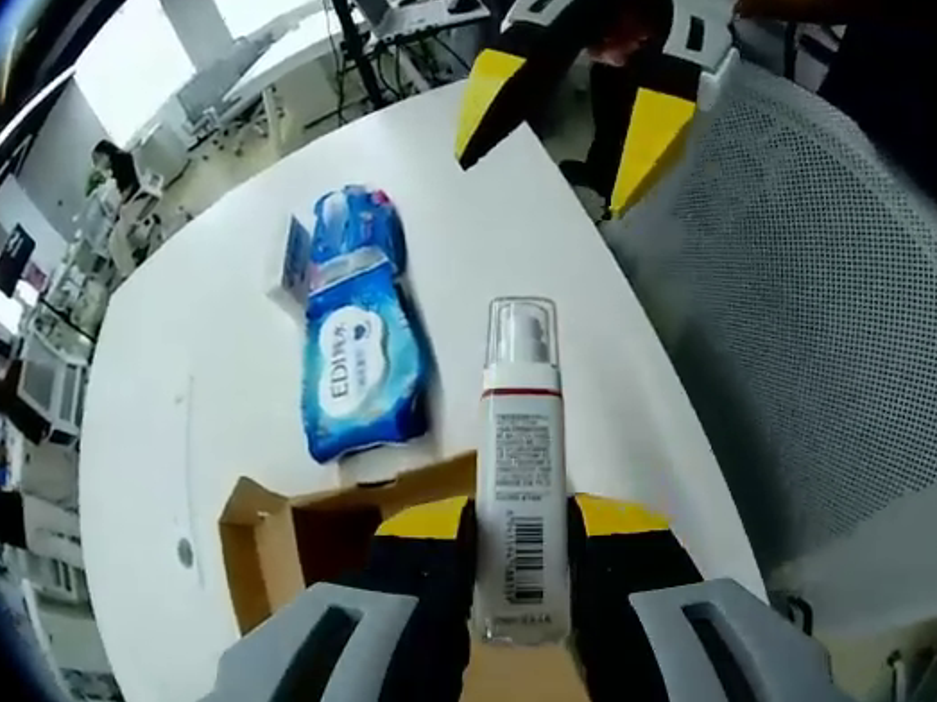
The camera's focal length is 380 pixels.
Q: If a tracker's offset is estimated x minus true x (rightward positive), and it put the estimate on the white pump bottle at (522, 443) when the truth was the blue wipes pack, is the offset positive or negative?
A. positive B. negative
A: A
Q: From the camera's angle, does the blue wipes pack head right if it's pushed away from the white pump bottle at (522, 443)?
A. yes B. no
A: B
Q: Is the arm more likely to bump nearby things while moving the white pump bottle at (522, 443) than while moving the blue wipes pack?
A. yes B. no
A: B
Q: Would the claim that the blue wipes pack is smaller than the white pump bottle at (522, 443) be incorrect for the real objects?
A. yes B. no
A: A
Q: When rendering a z-buffer whose values increase with distance from the camera, which has the larger value, the white pump bottle at (522, 443) or the blue wipes pack?
A. the white pump bottle B. the blue wipes pack
A: B
